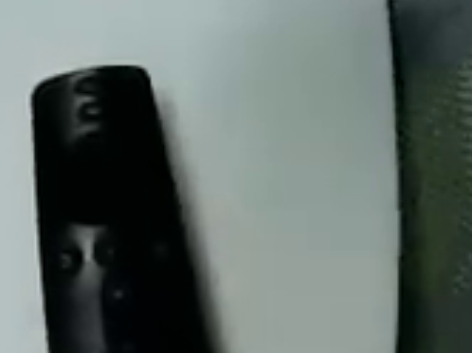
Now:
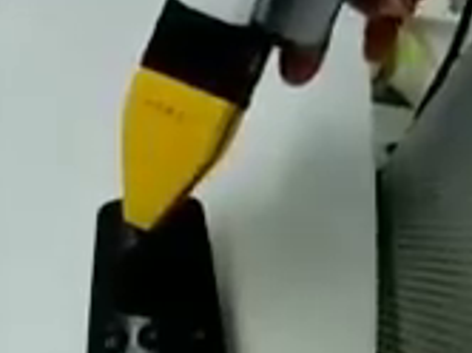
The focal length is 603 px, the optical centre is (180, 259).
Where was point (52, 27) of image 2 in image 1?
out of view
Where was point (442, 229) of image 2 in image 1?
[459, 65]
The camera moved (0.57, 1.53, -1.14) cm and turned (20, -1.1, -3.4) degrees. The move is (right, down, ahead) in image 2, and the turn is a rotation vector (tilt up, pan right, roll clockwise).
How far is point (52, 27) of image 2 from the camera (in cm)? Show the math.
Same point in image 1: out of view, so can't triangulate
Depth by eye: about 39.3 cm
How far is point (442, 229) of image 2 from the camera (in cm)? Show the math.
Same point in image 1: (459, 65)
Lens distortion: too large to triangulate
Depth by eye: about 18.8 cm
